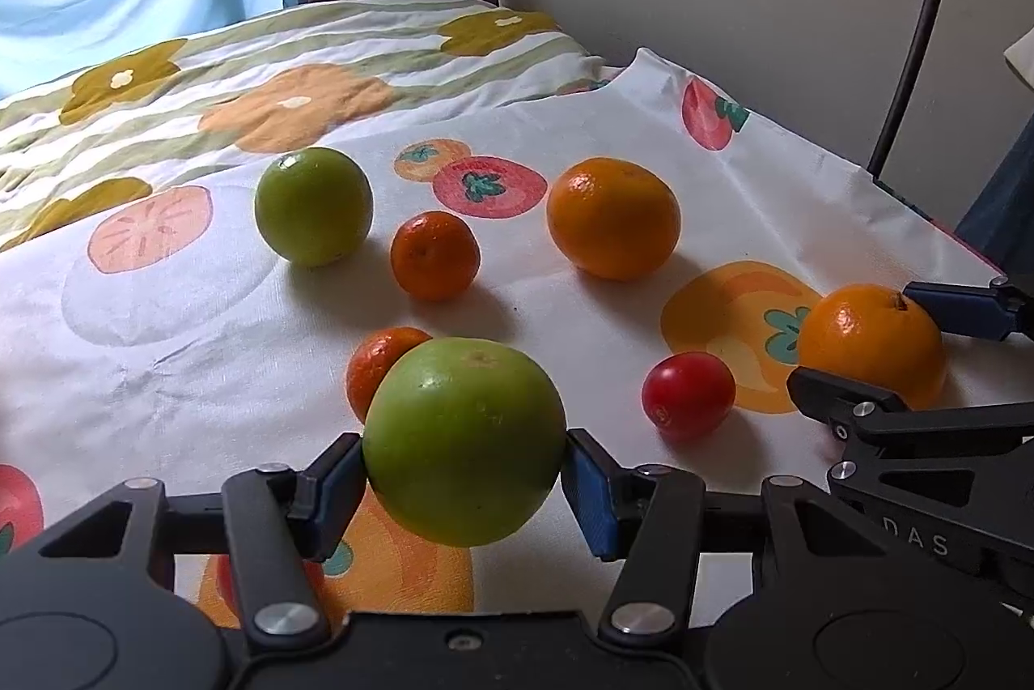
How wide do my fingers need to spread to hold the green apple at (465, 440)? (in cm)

Looks like 4.6 centimeters.

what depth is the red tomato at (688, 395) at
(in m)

0.189 meters or so.

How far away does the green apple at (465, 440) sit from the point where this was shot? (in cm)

Close to 12.4 centimeters.

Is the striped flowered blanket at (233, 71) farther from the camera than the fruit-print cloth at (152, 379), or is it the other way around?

My answer is the striped flowered blanket.

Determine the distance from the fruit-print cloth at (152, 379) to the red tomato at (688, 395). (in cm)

The distance is about 20.8 centimeters.

